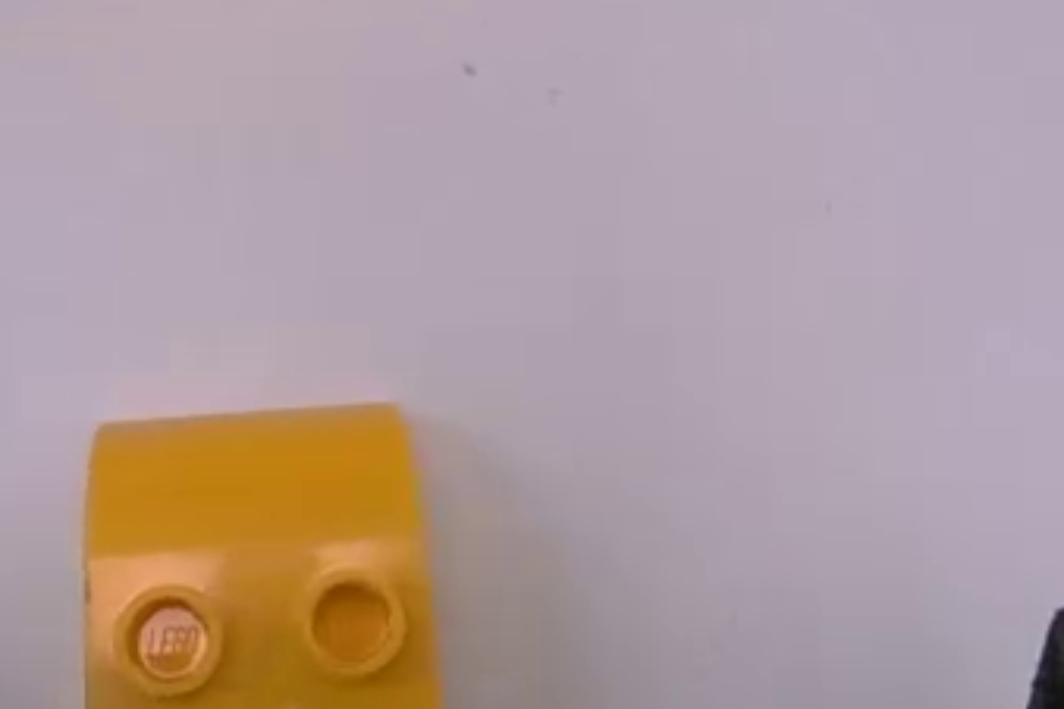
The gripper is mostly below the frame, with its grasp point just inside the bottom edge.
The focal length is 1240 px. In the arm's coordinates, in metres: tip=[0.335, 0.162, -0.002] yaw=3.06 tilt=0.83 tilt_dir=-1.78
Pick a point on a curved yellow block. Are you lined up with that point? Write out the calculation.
Curved yellow block: pixel (258, 701)
Where the gripper would land if lowered vertically: (414, 694)
Gap right in the picture ~ -0.013 m
Gap up in the picture ~ -0.001 m
Picture right, in the arm's axes = (cos(yaw), sin(yaw)) = (cos(3.06), sin(3.06)) = (-0.997, 0.082)
Picture up, in the arm's axes = (-sin(yaw), cos(yaw)) = (-0.082, -0.997)
Move = gap right * picture right + gap up * picture up = -0.013 * (-0.997, 0.082) + (-0.001) * (-0.082, -0.997) = (0.013, 0.000) m
Goal = tip + move = (0.335, 0.162) + (0.013, 0.000) = (0.348, 0.162) m
Length of the move = sqrt(0.013**2 + 0.000**2) = 0.013 m
Lined up (within 0.02 m)? 0.013 < 0.02, so yes
